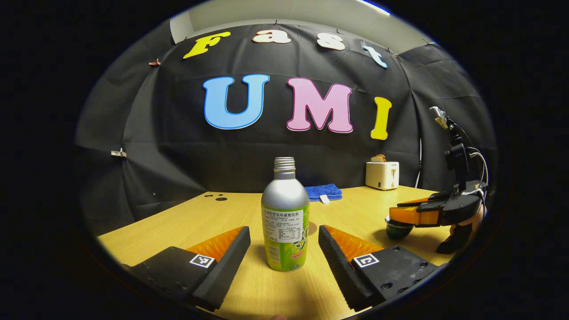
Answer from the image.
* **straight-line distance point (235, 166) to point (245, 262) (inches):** 18.4
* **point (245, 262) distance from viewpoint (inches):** 6.7
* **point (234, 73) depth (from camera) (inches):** 19.4
